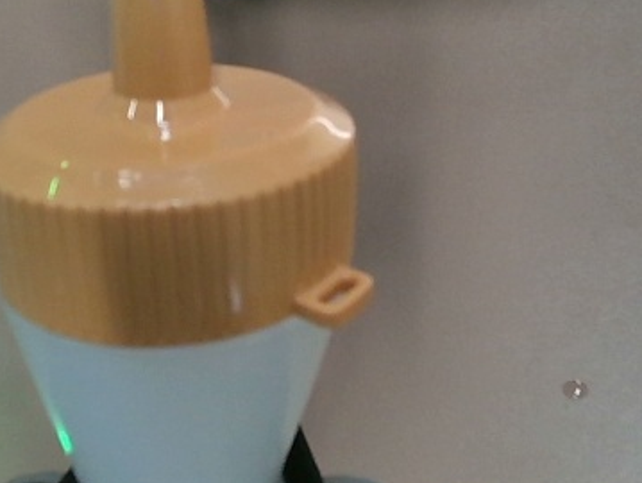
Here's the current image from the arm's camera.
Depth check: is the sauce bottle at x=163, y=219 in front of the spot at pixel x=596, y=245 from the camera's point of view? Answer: Yes
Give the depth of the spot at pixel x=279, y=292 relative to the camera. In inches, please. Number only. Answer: 4.0
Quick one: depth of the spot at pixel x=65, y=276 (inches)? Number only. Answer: 3.2
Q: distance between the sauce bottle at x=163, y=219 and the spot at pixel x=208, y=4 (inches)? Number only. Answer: 7.0
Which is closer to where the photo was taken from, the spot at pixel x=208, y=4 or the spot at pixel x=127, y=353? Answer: spot at pixel x=127, y=353
